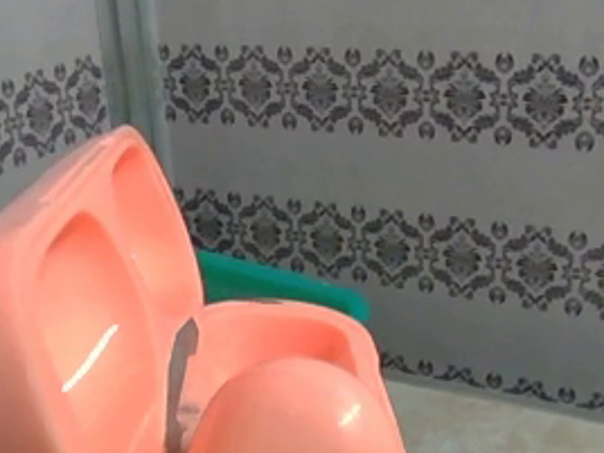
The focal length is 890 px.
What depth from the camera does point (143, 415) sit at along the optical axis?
6.4 centimetres

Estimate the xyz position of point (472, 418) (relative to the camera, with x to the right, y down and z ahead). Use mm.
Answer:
(120, 136, 636)

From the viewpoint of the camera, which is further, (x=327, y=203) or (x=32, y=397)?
(x=327, y=203)

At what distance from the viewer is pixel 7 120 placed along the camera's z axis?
67.9 centimetres

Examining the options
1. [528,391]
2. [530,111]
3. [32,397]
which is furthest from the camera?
[528,391]

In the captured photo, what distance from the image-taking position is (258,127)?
2.499ft

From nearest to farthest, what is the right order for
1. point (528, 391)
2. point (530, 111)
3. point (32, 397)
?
point (32, 397)
point (530, 111)
point (528, 391)

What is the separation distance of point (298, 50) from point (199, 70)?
0.324 feet

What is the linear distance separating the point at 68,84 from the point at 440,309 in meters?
0.363

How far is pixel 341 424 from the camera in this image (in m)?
0.058

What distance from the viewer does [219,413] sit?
0.200 feet

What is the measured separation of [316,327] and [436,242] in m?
0.640

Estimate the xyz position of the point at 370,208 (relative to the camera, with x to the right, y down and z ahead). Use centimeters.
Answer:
(5.7, -1.5, 74.2)

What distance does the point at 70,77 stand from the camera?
2.420 ft

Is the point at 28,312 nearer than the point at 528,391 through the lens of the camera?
Yes

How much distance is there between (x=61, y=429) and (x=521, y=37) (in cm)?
63.1

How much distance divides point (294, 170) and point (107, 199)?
68.6 centimetres

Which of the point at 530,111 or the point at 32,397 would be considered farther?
the point at 530,111

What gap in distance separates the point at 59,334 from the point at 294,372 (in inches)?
0.63

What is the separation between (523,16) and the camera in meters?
0.633

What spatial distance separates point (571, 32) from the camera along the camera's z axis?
24.51 inches

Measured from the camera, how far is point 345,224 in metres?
0.757

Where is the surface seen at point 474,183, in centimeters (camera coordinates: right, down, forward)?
(13.3, -3.3, 69.3)
